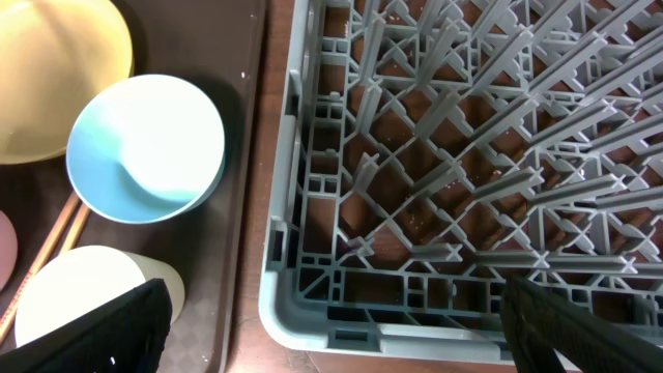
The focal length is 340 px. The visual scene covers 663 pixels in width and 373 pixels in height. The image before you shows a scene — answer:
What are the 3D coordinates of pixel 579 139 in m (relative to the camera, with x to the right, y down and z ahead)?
(0.228, -0.042, 0.302)

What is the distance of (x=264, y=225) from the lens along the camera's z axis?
0.950 ft

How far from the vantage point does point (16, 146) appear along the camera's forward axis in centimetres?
29.5

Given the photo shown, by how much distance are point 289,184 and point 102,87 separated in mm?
231

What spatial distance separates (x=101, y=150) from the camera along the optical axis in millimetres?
267

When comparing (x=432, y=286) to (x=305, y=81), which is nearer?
(x=305, y=81)

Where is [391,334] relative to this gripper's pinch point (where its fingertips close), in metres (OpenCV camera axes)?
(0.037, 0.052, 0.101)

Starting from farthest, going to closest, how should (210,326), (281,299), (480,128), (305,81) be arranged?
(480,128) → (210,326) → (305,81) → (281,299)

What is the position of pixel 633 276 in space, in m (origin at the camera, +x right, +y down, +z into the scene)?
(0.252, 0.075, 0.275)

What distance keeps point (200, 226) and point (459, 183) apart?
22.9cm

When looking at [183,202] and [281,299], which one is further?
[183,202]

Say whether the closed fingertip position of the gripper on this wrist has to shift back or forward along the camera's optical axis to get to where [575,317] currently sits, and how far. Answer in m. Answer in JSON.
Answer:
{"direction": "back", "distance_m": 0.026}

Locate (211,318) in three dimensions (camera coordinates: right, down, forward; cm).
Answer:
(-9.5, 10.8, 27.2)

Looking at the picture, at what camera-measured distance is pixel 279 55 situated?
32.5 centimetres

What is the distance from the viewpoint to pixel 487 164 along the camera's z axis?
305mm

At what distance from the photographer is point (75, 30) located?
0.319 metres

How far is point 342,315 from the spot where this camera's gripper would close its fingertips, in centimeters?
18.4

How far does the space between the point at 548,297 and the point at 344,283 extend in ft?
0.692

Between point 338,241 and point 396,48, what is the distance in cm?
18.5

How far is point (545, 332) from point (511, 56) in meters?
0.250

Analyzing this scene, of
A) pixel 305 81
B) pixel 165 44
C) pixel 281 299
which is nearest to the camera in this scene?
pixel 281 299

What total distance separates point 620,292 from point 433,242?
0.156 meters

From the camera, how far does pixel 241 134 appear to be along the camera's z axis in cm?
30.6

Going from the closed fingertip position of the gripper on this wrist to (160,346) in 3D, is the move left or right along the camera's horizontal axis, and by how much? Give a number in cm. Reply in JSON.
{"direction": "left", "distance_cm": 4.6}

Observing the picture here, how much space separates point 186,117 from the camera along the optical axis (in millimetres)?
288

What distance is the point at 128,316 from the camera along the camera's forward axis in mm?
77

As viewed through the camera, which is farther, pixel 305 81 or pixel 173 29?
pixel 173 29
